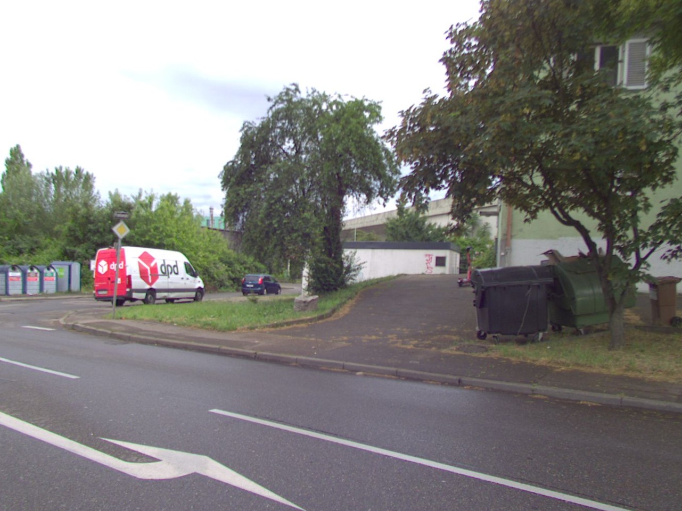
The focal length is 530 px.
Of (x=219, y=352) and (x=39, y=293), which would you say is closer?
(x=219, y=352)

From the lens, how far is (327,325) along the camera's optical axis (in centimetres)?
1320

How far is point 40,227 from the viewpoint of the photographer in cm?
4146

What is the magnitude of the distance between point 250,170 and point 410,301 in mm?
7254

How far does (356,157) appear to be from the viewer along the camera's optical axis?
53.4 feet

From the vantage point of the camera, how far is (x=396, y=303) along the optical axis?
15238mm

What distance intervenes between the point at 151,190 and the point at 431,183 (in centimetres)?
3328

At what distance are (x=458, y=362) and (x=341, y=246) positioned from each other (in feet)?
35.0

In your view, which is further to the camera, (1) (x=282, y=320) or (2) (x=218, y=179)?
(2) (x=218, y=179)

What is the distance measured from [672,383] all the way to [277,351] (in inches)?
243

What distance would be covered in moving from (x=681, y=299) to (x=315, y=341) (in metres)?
7.07

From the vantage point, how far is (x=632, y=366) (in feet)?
28.1

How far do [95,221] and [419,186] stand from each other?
32009 millimetres

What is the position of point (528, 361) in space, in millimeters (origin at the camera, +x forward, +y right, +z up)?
(9058, 3045, -1698)

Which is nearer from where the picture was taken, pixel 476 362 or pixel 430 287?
pixel 476 362

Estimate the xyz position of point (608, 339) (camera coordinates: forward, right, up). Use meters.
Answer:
(10.22, 4.82, -1.49)

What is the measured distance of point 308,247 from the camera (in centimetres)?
1578

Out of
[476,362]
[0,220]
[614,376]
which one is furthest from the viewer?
[0,220]

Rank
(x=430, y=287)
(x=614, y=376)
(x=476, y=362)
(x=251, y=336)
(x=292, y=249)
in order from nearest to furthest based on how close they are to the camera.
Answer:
(x=614, y=376), (x=476, y=362), (x=251, y=336), (x=292, y=249), (x=430, y=287)

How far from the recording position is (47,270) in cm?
2972

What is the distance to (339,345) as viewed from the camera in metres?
10.7

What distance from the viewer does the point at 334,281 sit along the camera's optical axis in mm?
18578

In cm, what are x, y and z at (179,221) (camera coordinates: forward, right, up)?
(4009, -1252, 258)
